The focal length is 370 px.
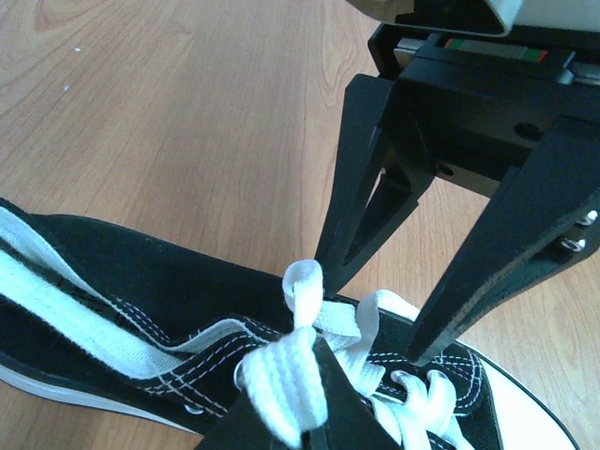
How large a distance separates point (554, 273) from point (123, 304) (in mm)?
144

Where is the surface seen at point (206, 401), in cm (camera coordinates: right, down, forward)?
(-2.5, 4.8, 10.0)

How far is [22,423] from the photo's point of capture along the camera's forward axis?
0.416ft

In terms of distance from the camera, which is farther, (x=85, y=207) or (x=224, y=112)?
(x=224, y=112)

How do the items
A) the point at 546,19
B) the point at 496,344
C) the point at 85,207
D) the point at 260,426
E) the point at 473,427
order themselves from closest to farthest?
the point at 260,426, the point at 546,19, the point at 473,427, the point at 85,207, the point at 496,344

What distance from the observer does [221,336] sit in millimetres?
111

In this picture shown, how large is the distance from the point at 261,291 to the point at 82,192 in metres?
0.104

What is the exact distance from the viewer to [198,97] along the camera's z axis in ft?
0.794

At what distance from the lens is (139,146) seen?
0.671 feet

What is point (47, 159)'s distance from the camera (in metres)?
0.182

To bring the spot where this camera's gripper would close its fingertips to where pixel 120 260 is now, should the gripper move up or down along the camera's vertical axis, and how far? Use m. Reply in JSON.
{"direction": "up", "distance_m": 0.022}

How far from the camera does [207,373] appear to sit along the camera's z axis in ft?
0.327

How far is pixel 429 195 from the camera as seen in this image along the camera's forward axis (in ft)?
0.889

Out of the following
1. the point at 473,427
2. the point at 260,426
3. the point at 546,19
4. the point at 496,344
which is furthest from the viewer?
the point at 496,344

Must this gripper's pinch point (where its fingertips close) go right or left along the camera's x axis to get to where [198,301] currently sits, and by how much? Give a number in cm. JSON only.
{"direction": "left", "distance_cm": 3.7}

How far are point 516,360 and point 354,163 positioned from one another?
175mm

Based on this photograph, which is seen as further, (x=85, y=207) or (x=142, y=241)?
(x=85, y=207)

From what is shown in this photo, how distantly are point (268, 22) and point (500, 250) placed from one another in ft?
0.986

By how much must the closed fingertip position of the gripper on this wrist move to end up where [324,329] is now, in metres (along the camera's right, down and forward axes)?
(0.008, -0.003, 0.016)

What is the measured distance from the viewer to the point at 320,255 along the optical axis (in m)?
0.135

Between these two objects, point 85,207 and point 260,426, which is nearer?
point 260,426

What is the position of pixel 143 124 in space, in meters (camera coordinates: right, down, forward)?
(-0.090, -0.060, 0.214)

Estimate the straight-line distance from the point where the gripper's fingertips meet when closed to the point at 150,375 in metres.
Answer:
0.041

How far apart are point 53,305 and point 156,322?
32 millimetres

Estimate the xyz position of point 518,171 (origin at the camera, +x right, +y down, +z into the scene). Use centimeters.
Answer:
(5.9, -1.5, 9.7)

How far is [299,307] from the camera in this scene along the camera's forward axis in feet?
0.316

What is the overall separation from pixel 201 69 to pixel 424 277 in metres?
0.206
